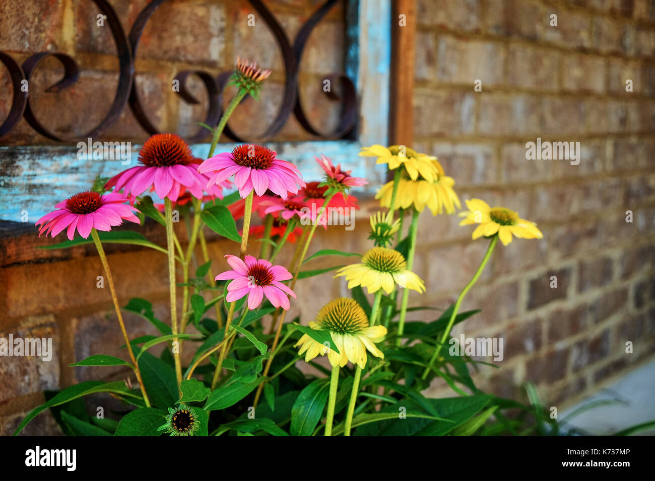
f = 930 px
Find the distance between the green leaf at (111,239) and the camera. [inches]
I'd say 36.9 in.
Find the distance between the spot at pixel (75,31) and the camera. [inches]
I'd say 43.8 in.
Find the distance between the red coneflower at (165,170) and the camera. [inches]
I'd say 34.1 in.
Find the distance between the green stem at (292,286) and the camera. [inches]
I'd say 37.3 in.
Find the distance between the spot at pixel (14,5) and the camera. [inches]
I'd say 41.5 in.
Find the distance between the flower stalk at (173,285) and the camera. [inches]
I'd say 34.9 in.
